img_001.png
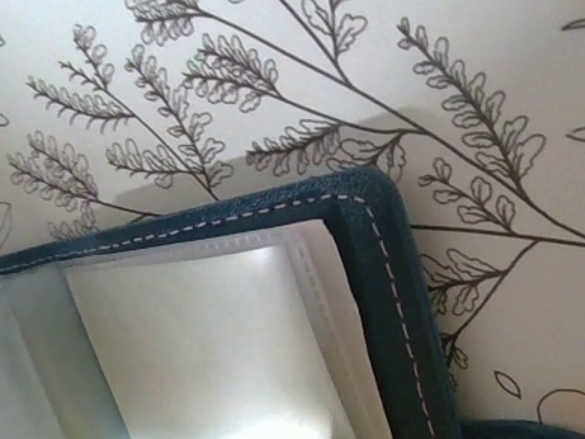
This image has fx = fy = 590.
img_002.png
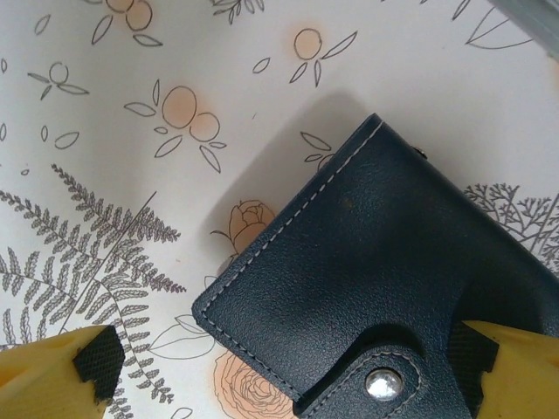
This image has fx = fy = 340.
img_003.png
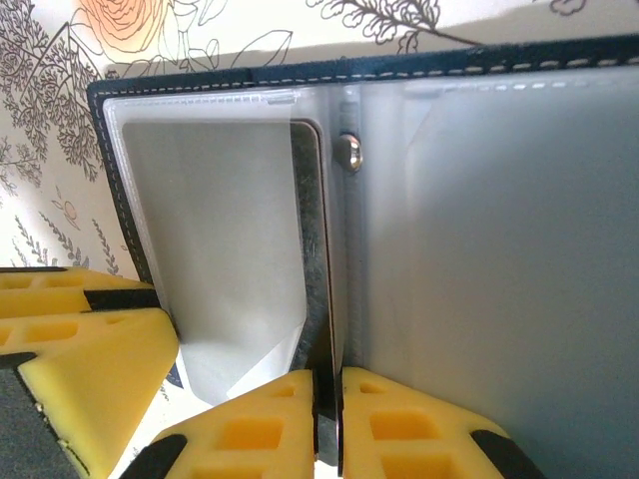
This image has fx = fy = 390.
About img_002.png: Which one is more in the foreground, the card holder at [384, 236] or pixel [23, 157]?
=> card holder at [384, 236]
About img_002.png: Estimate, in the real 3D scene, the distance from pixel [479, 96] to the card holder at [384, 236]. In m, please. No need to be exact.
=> 0.05
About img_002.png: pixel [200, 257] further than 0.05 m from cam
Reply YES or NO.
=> YES
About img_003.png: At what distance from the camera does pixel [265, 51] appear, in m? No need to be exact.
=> 0.08
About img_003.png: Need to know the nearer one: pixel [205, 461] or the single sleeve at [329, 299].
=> pixel [205, 461]
